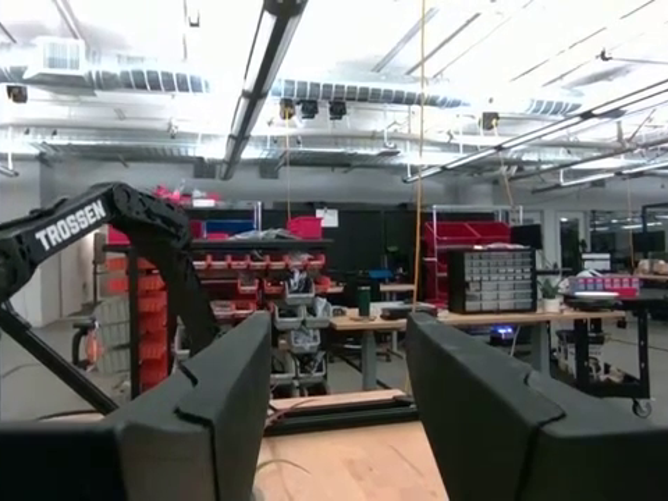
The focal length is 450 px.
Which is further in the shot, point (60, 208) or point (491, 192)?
point (491, 192)

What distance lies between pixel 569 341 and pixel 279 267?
8.187ft

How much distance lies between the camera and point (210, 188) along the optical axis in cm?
518.9

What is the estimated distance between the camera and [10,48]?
3.37m

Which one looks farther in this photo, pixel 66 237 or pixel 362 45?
pixel 362 45

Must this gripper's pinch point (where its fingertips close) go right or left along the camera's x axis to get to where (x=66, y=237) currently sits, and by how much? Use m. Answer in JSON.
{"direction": "left", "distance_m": 0.283}

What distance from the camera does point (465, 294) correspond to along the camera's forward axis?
3043mm

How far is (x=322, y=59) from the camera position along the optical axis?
4.03 metres

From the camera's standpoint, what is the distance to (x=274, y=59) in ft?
8.54

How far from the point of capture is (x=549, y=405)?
6.5 centimetres

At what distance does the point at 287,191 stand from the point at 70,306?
295.6 centimetres

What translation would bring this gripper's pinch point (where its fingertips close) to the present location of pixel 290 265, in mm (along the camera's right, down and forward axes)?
(-263, 67, 2525)

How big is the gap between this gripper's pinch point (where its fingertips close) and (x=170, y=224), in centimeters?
54.0

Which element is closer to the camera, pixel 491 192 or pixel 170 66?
pixel 170 66

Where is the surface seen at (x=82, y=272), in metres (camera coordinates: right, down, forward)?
(-3.059, 0.262, 5.213)

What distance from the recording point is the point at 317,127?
4.94 m

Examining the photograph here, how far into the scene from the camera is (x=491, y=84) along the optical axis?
4.63 metres

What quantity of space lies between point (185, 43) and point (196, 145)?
4.605 feet

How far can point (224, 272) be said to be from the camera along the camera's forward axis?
2.63 metres

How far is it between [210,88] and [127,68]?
69.7 cm

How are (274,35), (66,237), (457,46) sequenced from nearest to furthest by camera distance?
1. (66,237)
2. (274,35)
3. (457,46)

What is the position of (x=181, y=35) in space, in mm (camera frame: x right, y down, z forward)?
(-1246, -1754, 3573)

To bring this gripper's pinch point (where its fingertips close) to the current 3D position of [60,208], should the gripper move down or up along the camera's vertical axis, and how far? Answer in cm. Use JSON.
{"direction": "up", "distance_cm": 6.5}

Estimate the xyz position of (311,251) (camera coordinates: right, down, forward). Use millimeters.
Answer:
(-142, 5, 2664)

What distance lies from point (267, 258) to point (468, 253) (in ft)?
4.34

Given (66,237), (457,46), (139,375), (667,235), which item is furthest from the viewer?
(667,235)

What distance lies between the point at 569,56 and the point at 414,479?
470.8cm
